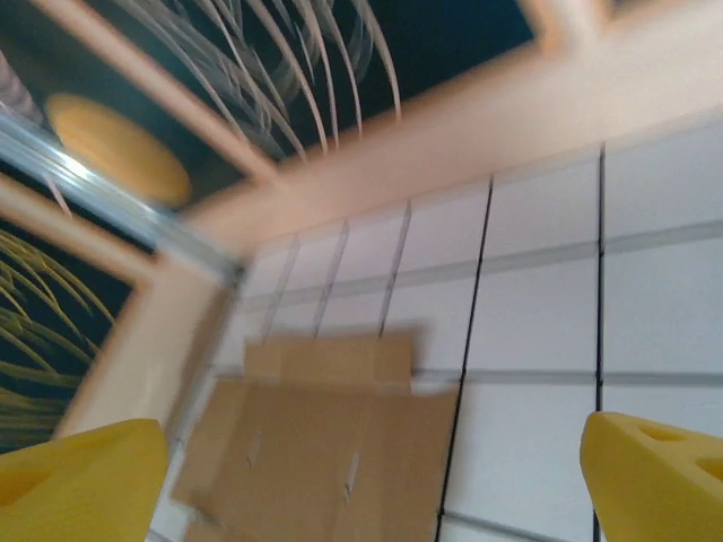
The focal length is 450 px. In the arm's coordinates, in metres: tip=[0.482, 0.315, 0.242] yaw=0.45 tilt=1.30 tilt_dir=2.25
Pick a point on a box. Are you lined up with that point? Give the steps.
Box: pixel (327, 452)
Where the gripper would land if lowered straight down: below the image
Offset right in the image ~ -0.225 m
Offset up in the image ~ 0.122 m
Image right, in the arm's axes = (cos(yaw), sin(yaw)) = (cos(0.45), sin(0.45)) = (0.900, 0.435)
Image up, in the arm's axes = (-sin(yaw), cos(yaw)) = (-0.435, 0.900)
Move = offset right * image right + offset up * image up = -0.225 * (0.900, 0.435) + 0.122 * (-0.435, 0.900) = (-0.256, 0.012) m
New position = tip + move = (0.482, 0.315) + (-0.256, 0.012) = (0.226, 0.327) m
Distance to move = sqrt((-0.256)**2 + 0.012**2) = 0.256 m
Lined up (within 0.02 m)? 0.256 >= 0.02, so no
